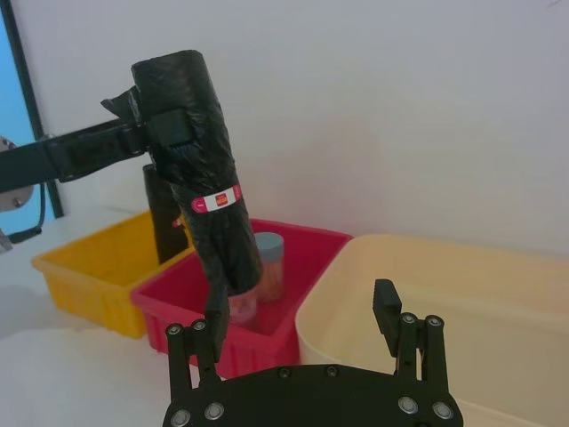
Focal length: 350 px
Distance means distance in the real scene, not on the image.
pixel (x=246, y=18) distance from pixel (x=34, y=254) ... 19.7 inches
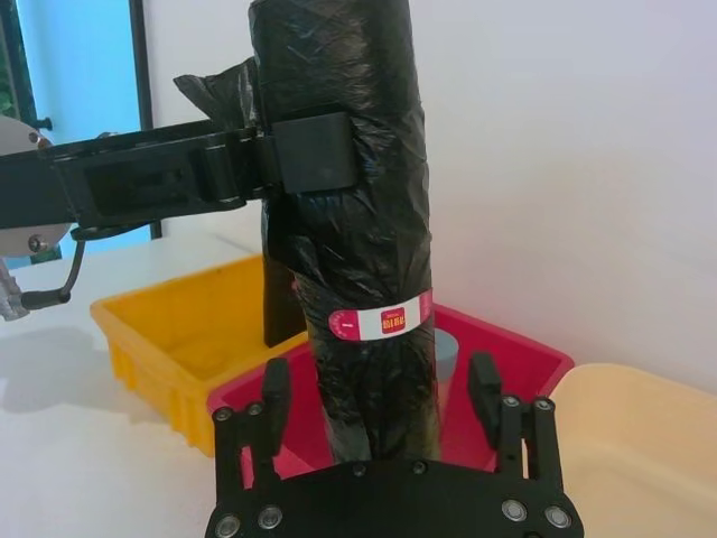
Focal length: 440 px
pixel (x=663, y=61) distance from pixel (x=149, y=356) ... 17.4 inches
